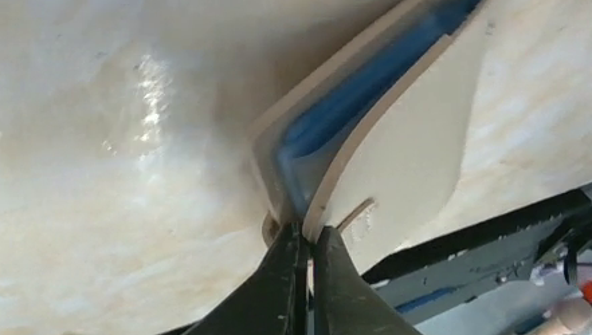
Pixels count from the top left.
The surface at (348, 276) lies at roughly 10.5 cm from the camera.
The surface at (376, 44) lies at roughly 14.2 cm from the camera.
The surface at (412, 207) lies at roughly 19.4 cm from the camera.
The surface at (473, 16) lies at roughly 14.7 cm from the camera.
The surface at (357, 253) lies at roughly 18.3 cm from the camera.
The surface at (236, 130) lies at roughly 15.8 cm from the camera.
